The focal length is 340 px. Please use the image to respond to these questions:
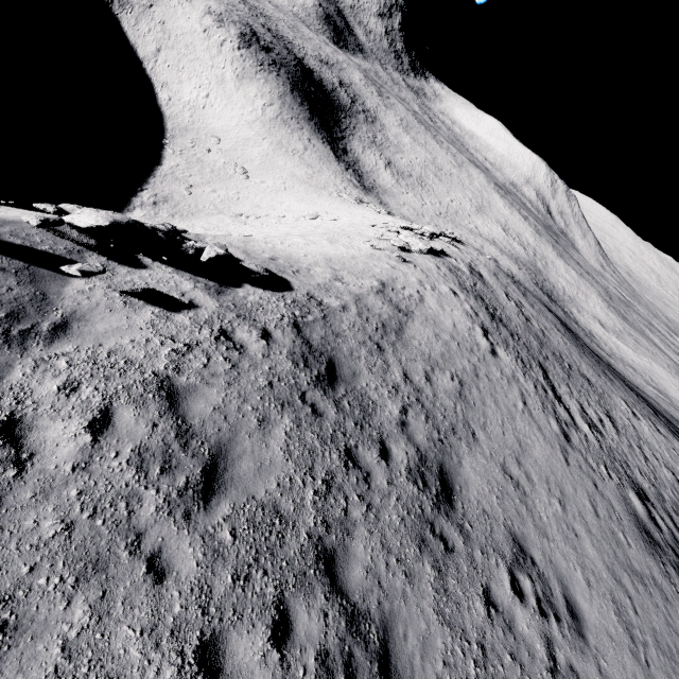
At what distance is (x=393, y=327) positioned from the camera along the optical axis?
12.9m

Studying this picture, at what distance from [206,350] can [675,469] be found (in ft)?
88.8

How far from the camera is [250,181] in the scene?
52.0 meters

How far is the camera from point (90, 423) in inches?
209

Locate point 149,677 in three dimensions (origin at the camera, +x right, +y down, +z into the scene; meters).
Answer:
(-2.21, 3.93, 3.95)

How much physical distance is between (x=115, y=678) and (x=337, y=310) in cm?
943

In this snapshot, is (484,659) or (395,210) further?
(395,210)

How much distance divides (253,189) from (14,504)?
52.8 m

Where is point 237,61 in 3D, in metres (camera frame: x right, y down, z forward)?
(-18.90, -51.42, 62.69)

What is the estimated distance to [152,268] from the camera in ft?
30.1

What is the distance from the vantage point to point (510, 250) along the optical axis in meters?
79.3

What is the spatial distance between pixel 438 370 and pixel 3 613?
11.4 meters

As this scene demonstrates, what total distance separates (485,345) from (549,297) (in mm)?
59435

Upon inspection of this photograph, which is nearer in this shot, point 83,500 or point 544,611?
point 83,500

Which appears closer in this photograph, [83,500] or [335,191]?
[83,500]

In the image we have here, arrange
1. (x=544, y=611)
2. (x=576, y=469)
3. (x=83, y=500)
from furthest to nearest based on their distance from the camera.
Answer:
(x=576, y=469), (x=544, y=611), (x=83, y=500)

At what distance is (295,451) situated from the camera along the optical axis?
6941mm

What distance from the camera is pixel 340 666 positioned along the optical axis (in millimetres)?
5000

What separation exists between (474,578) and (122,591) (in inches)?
264

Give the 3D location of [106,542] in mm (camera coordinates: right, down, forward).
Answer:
(-3084, 2691, 4496)

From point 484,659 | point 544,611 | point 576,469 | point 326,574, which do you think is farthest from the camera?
point 576,469

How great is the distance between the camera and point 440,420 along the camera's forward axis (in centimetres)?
1038

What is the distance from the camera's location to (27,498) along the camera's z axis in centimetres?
436
